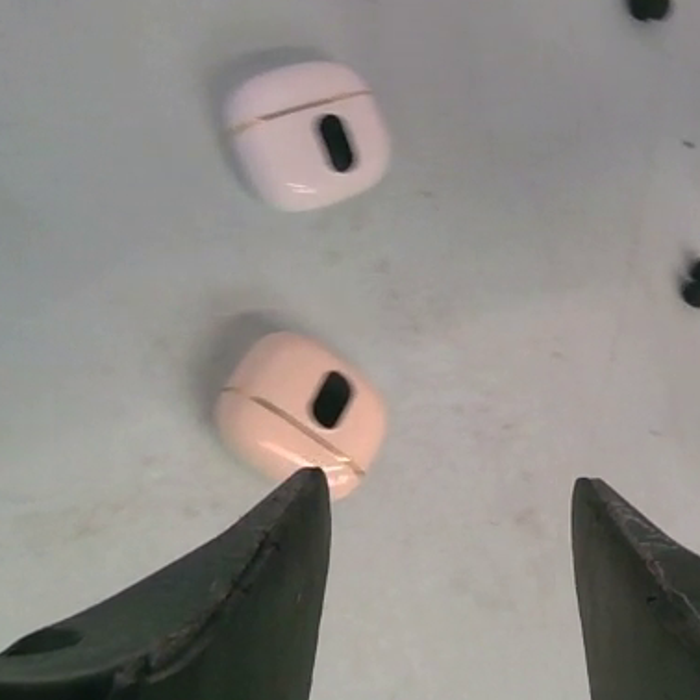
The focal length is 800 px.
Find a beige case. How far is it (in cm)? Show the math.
Position in the image: (276, 432)
Edges: (236, 372), (372, 462)
Size in pixels = sqrt((372 - 236)**2 + (462 - 372)**2) = 163 px
Actual size ~ 5.2 cm
Distance = focal length * actual size / size in pixels = 800 * 5.2 / 163 = 25.5 cm
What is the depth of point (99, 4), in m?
0.236
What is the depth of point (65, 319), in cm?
22.4
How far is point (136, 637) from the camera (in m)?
0.076
